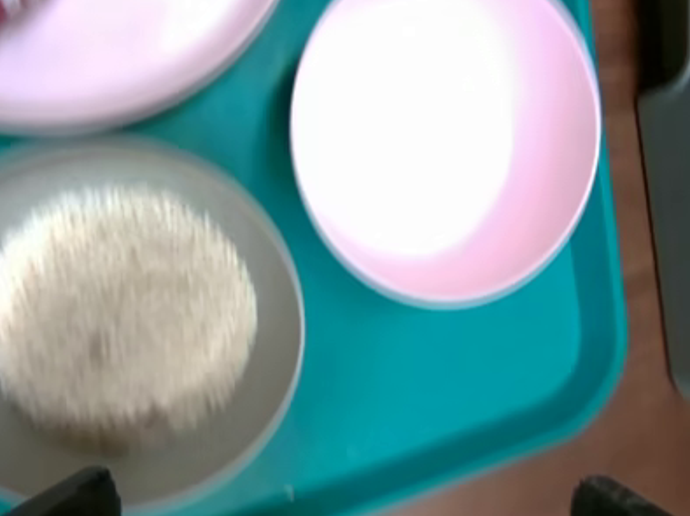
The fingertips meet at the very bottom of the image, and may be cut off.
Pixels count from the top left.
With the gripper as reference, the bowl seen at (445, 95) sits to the right.
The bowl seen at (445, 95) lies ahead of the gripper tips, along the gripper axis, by 17.2 centimetres.
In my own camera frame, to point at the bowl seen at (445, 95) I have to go up.
